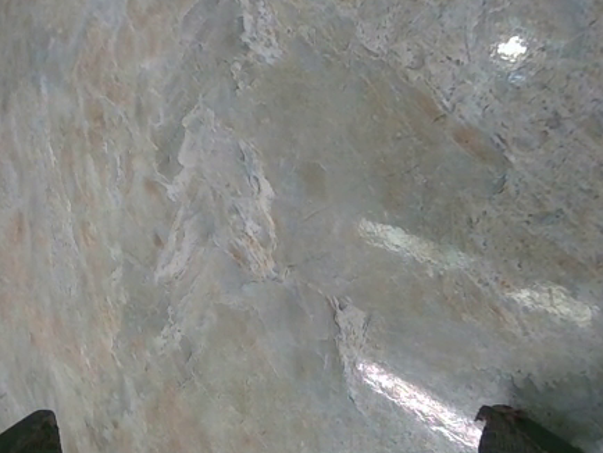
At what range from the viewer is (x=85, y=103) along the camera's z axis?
19.5 cm

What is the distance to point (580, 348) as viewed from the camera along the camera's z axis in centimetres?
8.7

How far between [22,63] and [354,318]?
7.83 inches

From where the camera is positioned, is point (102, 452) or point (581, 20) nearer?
point (581, 20)

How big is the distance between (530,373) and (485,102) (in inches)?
1.79

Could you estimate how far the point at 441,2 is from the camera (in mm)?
95

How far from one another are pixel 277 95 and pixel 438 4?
0.139ft

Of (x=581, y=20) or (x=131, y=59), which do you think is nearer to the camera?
(x=581, y=20)

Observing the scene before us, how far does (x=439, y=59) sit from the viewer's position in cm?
9.7

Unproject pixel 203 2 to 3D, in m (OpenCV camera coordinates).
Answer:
(-0.025, -0.057, 0.139)

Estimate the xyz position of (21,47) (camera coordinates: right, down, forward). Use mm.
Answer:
(-123, -78, 232)

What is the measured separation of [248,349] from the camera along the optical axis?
0.147 meters

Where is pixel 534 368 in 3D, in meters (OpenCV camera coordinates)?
(0.038, 0.024, 0.093)

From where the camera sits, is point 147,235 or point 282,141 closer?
point 282,141

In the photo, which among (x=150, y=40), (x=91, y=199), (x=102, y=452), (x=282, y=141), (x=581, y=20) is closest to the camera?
(x=581, y=20)

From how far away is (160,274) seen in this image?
0.174 metres

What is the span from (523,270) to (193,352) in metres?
0.107

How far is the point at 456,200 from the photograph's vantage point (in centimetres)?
9.8

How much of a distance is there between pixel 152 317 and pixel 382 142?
0.363ft

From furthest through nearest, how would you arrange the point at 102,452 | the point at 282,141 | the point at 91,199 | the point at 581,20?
the point at 102,452
the point at 91,199
the point at 282,141
the point at 581,20

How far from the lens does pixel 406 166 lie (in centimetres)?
10.4

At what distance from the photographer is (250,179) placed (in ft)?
0.446

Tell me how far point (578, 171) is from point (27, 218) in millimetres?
246
